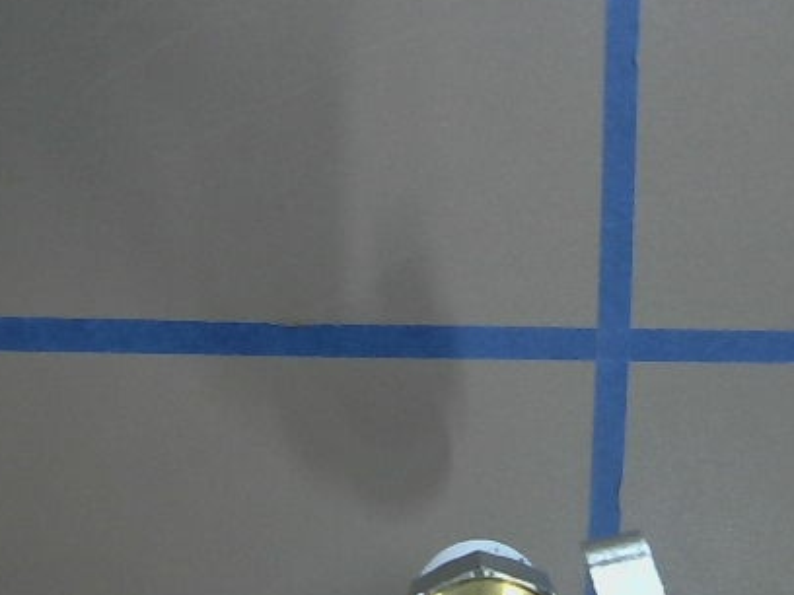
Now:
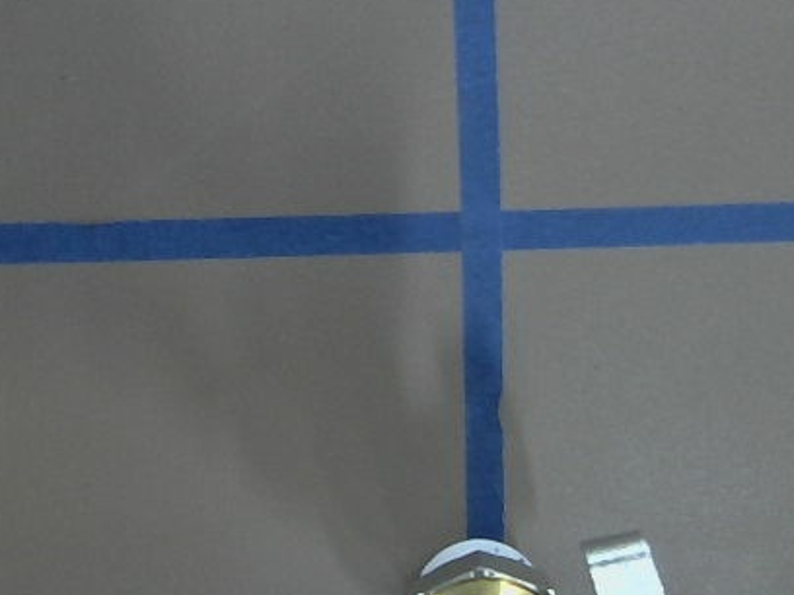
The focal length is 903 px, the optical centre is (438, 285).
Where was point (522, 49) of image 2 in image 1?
[655, 198]
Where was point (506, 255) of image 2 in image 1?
[632, 365]
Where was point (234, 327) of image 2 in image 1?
[404, 415]
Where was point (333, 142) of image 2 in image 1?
[496, 267]
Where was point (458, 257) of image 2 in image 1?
[592, 365]
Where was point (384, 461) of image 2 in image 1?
[519, 532]
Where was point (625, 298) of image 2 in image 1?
[728, 405]
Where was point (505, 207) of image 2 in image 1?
[633, 326]
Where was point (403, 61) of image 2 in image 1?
[558, 203]
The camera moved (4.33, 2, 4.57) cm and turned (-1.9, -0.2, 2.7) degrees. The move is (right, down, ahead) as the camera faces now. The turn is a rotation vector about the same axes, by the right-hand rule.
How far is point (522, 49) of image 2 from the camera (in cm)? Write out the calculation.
Same point in image 1: (655, 198)
Lens distortion: small
Without the rotation = (655, 198) rotated by (1.9, 0.2, -2.7) degrees = (654, 157)
Shift in x = 654 - 522 = 132 px
Pixels from centre = 654 - 438 = 216 px
Depth = (focal length × move right - pixels from centre × move ahead) / shift = (903 × 4.33 - 216 × 4.57) / 132 = (3909.99 - 987.12) / 132 = 2922.87 / 132 = 22.1 cm
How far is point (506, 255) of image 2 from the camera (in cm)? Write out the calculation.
Same point in image 1: (632, 365)
Lens distortion: small
Without the rotation = (632, 365) rotated by (1.9, 0.2, -2.7) degrees = (638, 326)
Shift in x = 638 - 506 = 132 px
Pixels from centre = 638 - 438 = 200 px
Depth = (focal length × move right - pixels from centre × move ahead) / shift = (903 × 4.33 - 200 × 4.57) / 132 = (3909.99 - 914) / 132 = 2995.99 / 132 = 22.7 cm
